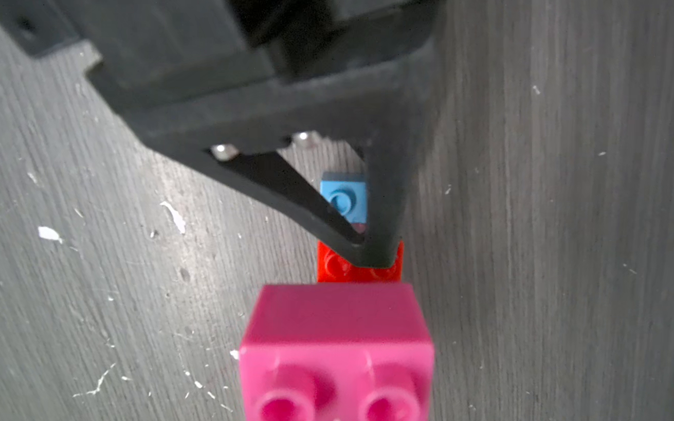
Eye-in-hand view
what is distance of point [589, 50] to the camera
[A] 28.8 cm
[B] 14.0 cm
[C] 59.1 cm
B
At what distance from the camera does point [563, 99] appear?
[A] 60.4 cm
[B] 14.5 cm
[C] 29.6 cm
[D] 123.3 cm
B
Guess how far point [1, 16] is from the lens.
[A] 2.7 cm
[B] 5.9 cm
B
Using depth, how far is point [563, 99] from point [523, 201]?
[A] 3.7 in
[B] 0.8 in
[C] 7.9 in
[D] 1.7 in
D
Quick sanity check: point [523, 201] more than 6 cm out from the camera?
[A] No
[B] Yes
B
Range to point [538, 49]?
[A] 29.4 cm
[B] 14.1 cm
B
